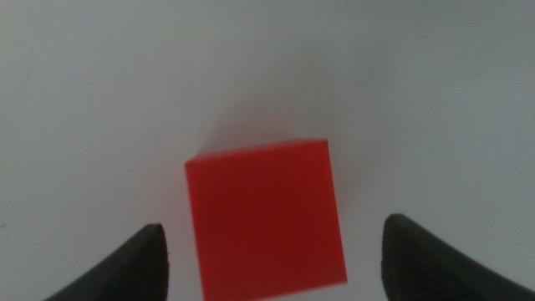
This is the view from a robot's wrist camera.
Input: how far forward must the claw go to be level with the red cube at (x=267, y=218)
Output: 2.2cm.
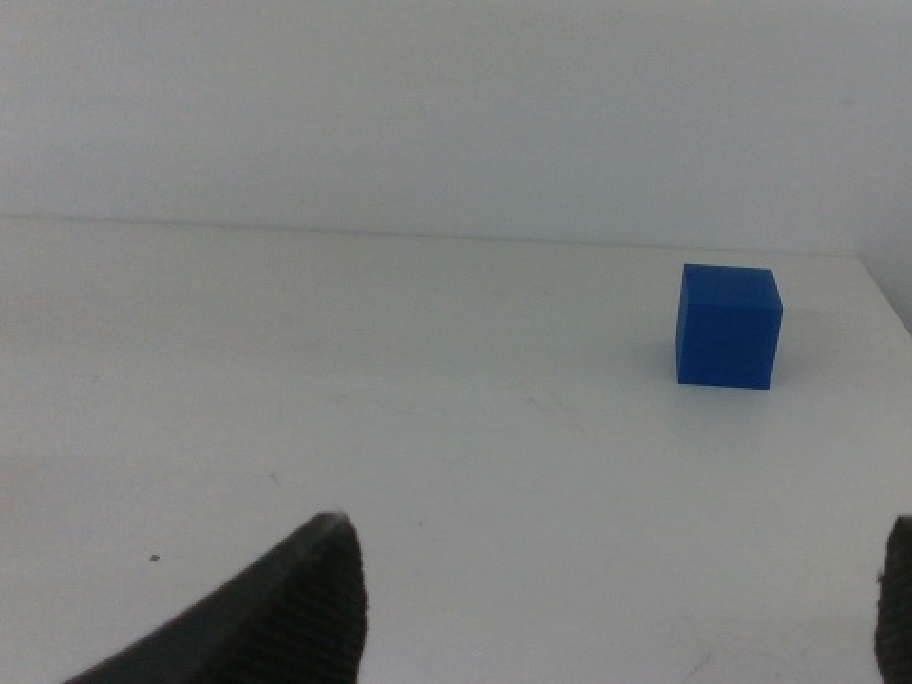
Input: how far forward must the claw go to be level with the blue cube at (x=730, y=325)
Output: 32.7cm.
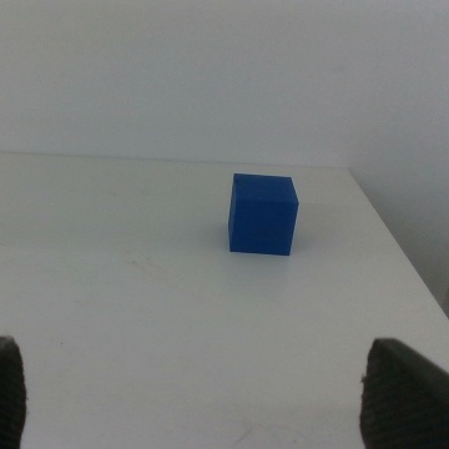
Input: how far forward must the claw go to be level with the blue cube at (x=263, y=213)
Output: 32.8cm.
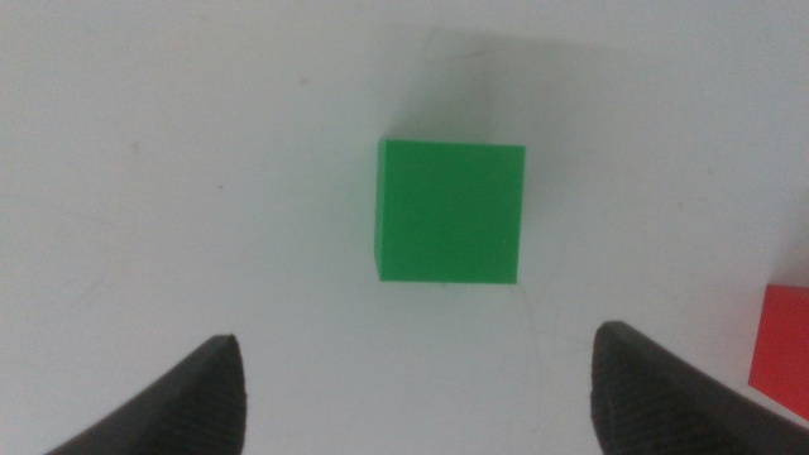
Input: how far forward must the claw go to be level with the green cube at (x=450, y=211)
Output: 8.9cm.
